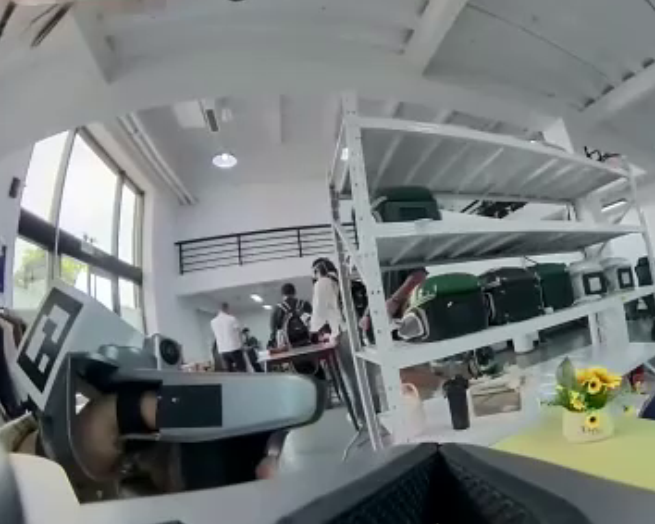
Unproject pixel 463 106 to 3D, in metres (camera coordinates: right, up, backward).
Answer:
(0.953, 1.263, -1.916)

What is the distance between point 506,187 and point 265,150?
5.759 m

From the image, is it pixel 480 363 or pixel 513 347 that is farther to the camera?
pixel 513 347

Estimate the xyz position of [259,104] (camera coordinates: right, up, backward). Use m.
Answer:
(-1.307, 2.736, -4.996)

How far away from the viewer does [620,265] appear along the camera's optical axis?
1.189 metres

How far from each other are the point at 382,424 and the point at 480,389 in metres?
0.558

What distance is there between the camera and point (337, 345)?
8.161ft

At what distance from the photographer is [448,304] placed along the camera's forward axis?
3.060 ft

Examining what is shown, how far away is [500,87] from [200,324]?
26.050ft

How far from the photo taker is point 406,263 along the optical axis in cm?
151.9

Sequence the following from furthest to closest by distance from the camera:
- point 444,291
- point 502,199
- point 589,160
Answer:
point 502,199, point 589,160, point 444,291

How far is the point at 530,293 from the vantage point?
3.220ft

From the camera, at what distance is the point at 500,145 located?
1.097m

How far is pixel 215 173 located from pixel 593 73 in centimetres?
729.8

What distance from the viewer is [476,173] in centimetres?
139.9

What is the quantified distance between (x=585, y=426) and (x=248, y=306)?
7.862m

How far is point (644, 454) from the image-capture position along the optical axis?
218mm

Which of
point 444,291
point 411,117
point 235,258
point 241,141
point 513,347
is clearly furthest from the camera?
point 235,258

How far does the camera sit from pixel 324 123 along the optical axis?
5.569 metres

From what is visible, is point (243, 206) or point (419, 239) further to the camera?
point (243, 206)

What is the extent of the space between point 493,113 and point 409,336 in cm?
206.2

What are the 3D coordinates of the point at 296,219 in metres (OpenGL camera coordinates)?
(-0.780, 1.069, -7.465)

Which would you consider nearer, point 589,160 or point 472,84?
point 589,160
